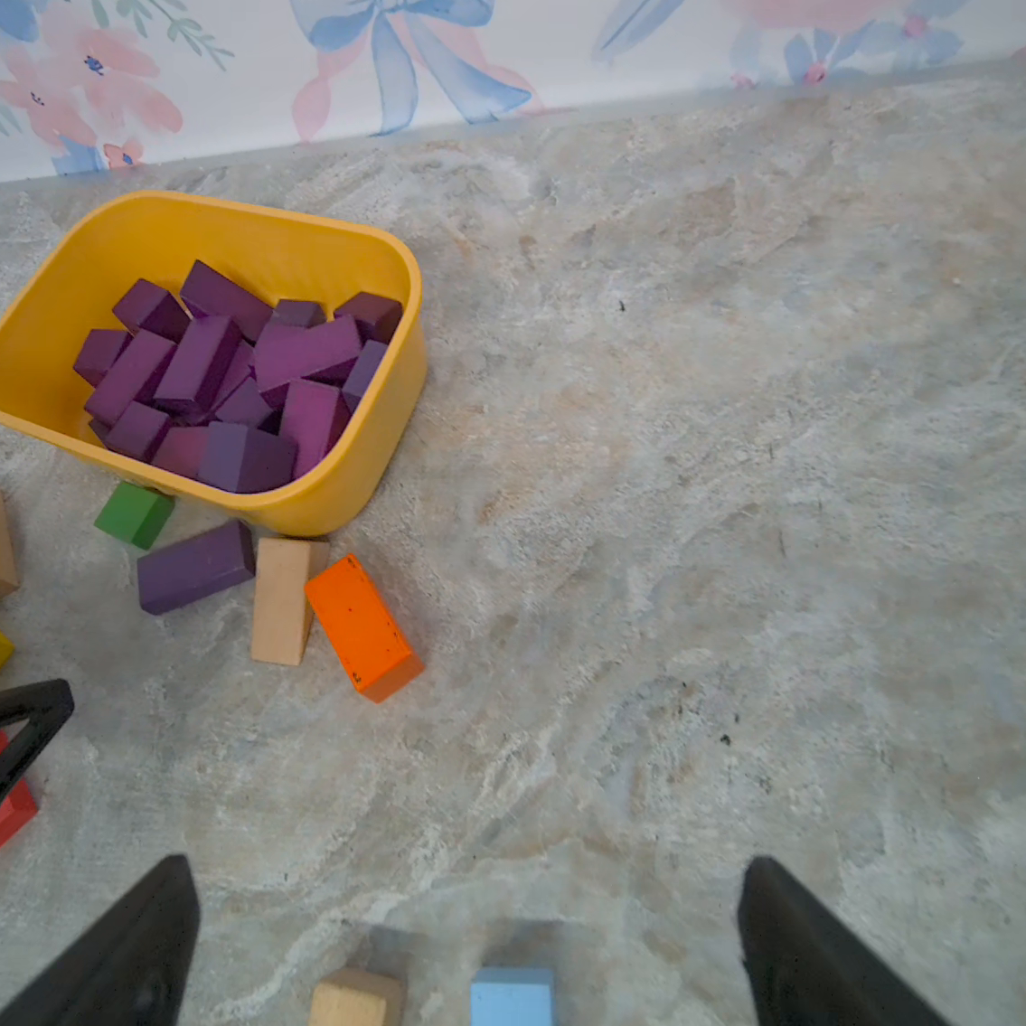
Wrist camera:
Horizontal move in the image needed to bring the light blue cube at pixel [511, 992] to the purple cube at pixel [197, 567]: left.
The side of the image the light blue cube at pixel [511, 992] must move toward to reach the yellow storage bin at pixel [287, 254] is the left.
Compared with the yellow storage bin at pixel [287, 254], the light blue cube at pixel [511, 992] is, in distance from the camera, closer.
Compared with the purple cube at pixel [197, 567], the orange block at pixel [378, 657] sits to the right in the photo.
